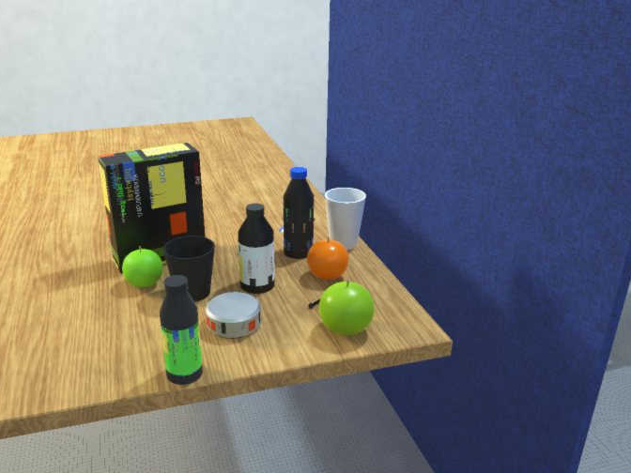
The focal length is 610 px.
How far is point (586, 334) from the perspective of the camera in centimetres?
105.0

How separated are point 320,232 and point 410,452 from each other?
0.833 metres

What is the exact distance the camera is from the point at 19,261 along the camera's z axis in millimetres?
1117

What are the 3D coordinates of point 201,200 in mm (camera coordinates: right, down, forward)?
(-208, -66, 1105)

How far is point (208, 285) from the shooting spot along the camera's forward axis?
101.0 cm

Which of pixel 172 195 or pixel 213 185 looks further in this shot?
pixel 213 185

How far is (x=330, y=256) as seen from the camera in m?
1.038

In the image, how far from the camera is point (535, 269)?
1.156 m

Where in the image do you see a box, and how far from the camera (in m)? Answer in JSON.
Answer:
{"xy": [151, 198], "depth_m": 1.055}

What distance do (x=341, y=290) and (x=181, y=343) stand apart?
24.8 centimetres

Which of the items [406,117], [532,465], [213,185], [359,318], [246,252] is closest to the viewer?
[359,318]

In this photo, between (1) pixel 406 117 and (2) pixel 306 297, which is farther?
(1) pixel 406 117

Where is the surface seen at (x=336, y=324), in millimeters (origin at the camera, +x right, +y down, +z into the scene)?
(30, 128, 893)

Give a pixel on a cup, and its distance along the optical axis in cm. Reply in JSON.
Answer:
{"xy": [345, 215], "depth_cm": 114.0}

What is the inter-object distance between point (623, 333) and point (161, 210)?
6.245 feet

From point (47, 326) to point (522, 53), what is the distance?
0.932 metres

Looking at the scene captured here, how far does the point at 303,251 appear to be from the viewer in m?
1.140

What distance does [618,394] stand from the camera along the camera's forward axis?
6.548ft

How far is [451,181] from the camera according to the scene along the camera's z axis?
1.405 meters

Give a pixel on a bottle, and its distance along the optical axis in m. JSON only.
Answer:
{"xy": [180, 332], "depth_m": 0.779}
